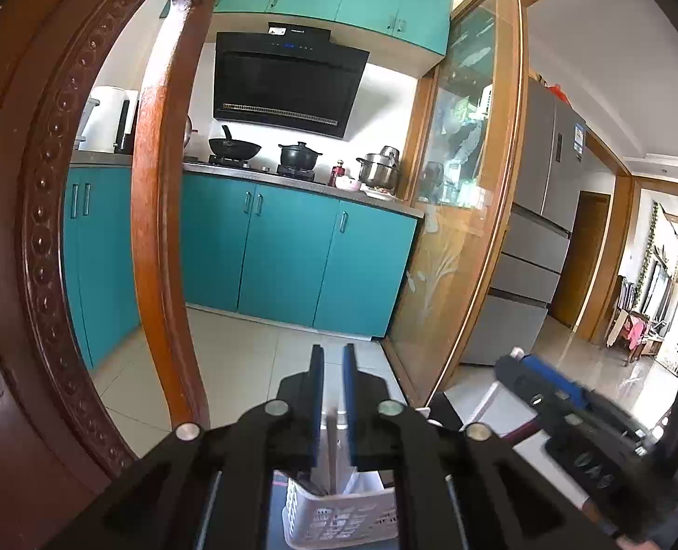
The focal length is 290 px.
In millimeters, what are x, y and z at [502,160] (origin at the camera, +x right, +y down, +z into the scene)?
(567, -400, 817)

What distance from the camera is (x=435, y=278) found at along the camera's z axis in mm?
1212

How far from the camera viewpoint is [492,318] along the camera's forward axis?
4.777 feet

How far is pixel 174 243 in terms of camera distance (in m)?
0.187

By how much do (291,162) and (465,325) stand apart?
1226mm

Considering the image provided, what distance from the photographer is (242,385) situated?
101.6cm

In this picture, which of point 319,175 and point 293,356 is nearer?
point 293,356

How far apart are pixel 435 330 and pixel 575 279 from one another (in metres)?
3.544

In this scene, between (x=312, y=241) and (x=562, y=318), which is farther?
(x=562, y=318)

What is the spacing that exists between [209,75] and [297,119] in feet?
2.499

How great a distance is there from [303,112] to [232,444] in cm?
185.6

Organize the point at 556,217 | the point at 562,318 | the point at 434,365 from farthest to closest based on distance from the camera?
the point at 562,318 → the point at 556,217 → the point at 434,365

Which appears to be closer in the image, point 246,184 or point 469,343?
point 246,184

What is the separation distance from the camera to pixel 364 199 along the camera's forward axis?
1.382 m

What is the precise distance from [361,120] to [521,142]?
1235mm

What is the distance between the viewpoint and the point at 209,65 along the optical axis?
1456 millimetres

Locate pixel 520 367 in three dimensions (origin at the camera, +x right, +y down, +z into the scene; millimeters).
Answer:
(102, 51, 130)

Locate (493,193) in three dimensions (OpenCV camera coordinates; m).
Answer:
(0.538, -0.287, 0.864)

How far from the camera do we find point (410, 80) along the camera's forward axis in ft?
5.507

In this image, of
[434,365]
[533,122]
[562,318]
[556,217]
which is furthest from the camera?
[562,318]

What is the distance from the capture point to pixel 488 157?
2.978ft

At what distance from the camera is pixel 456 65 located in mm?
1194

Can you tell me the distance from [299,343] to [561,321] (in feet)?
12.599
